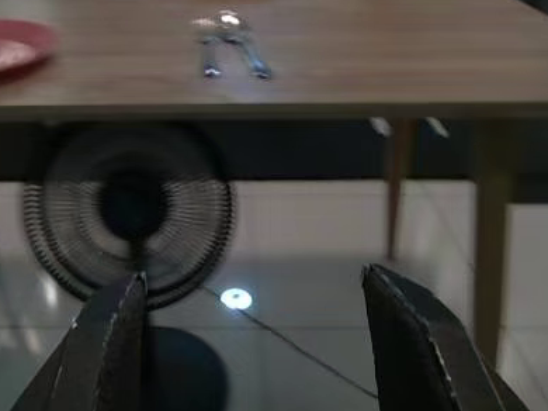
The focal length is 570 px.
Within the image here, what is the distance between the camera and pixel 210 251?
847 mm

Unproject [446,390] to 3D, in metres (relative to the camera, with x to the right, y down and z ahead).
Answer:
(0.022, 0.024, 0.078)

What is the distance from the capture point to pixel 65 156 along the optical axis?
31.18 inches

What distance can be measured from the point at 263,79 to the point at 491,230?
1.203 ft

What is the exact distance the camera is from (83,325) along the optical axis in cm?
8.5

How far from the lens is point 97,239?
0.815 metres

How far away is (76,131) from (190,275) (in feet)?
0.864

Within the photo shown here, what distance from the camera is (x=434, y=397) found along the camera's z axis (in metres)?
0.079

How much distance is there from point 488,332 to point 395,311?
79.2cm

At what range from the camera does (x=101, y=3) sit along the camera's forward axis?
855 millimetres

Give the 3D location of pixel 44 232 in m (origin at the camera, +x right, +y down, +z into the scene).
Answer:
(-0.325, 0.039, 0.783)

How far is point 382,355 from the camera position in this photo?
0.336ft

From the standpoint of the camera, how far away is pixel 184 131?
0.826 metres

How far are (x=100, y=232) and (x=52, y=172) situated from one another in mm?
110

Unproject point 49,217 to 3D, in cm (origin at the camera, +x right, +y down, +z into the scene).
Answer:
(-31.9, 1.7, 78.9)

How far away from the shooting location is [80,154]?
797 millimetres
